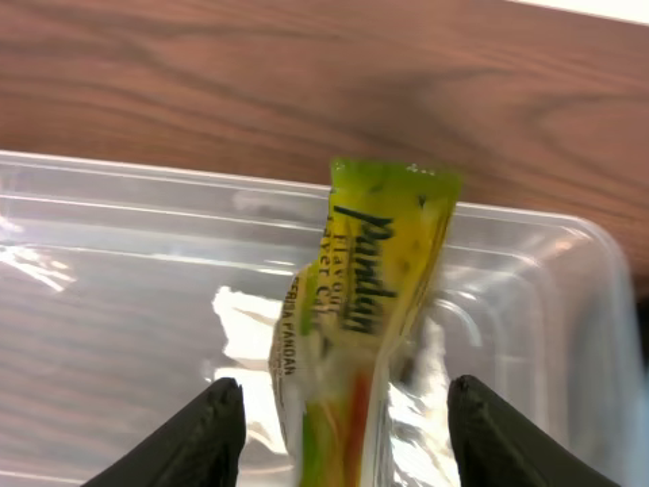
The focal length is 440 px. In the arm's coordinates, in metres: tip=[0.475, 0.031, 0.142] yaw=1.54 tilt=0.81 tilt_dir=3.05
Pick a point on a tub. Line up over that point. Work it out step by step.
Tub: at (70, 271)
Going straight down, the gripper lands at: (321, 401)
Offset right in the picture ~ -0.142 m
Offset up in the picture ~ 0.067 m
Picture right, in the arm's axes = (cos(yaw), sin(yaw)) = (cos(1.54), sin(1.54)) = (0.031, 1.000)
Picture up, in the arm's axes = (-sin(yaw), cos(yaw)) = (-1.000, 0.031)
Move = offset right * picture right + offset up * picture up = -0.142 * (0.031, 1.000) + 0.067 * (-1.000, 0.031) = (-0.071, -0.140) m
New position = tip + move = (0.475, 0.031) + (-0.071, -0.140) = (0.404, -0.109) m
Distance to move = sqrt((-0.071)**2 + (-0.140)**2) = 0.157 m
Already lined up (within 0.02 m)? 0.157 >= 0.02, so no
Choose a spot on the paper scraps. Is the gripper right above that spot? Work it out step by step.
Paper scraps: at (245, 325)
Going straight down, the gripper lands at: (321, 401)
Offset right in the picture ~ -0.042 m
Offset up in the picture ~ 0.039 m
Picture right, in the arm's axes = (cos(yaw), sin(yaw)) = (cos(1.54), sin(1.54)) = (0.031, 1.000)
Picture up, in the arm's axes = (-sin(yaw), cos(yaw)) = (-1.000, 0.031)
Move = offset right * picture right + offset up * picture up = -0.042 * (0.031, 1.000) + 0.039 * (-1.000, 0.031) = (-0.040, -0.041) m
New position = tip + move = (0.475, 0.031) + (-0.040, -0.041) = (0.435, -0.010) m
Distance to move = sqrt((-0.040)**2 + (-0.041)**2) = 0.057 m
Lined up (within 0.02 m)? 0.057 >= 0.02, so no
